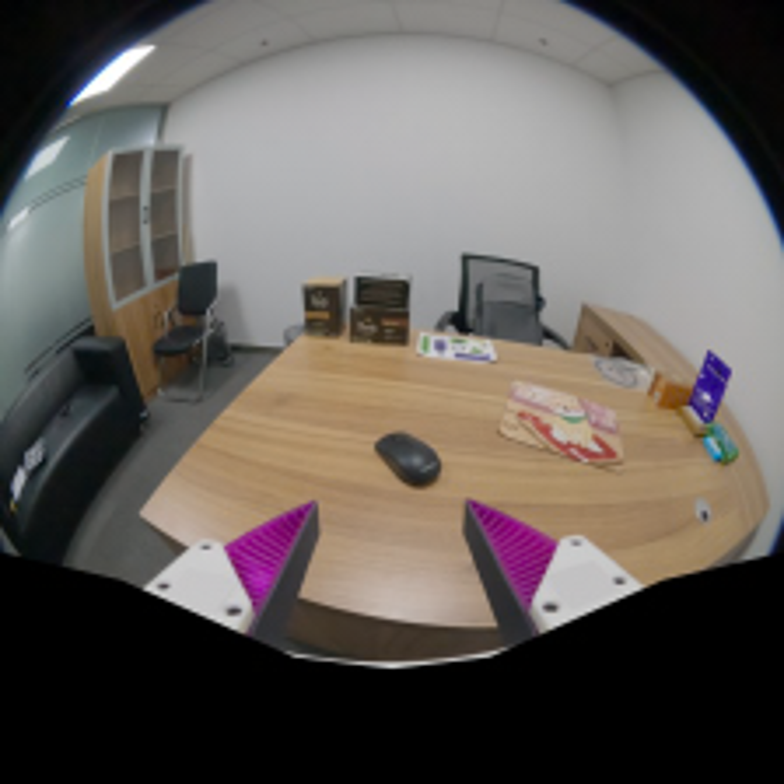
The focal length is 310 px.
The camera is 33 centimeters above the table.
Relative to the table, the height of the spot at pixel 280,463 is 0 centimeters.
